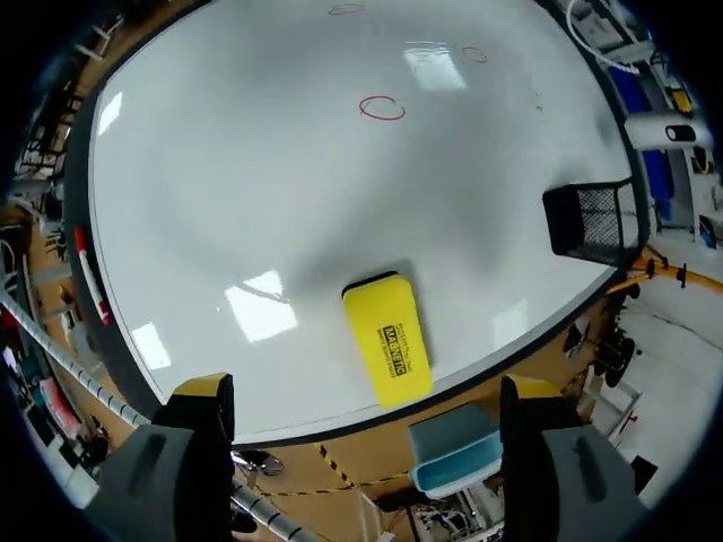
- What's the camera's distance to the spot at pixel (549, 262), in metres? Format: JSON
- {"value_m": 0.208}
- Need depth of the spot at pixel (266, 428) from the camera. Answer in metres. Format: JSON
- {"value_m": 0.203}
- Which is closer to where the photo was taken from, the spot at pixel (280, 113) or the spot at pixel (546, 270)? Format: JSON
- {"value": "spot at pixel (280, 113)"}
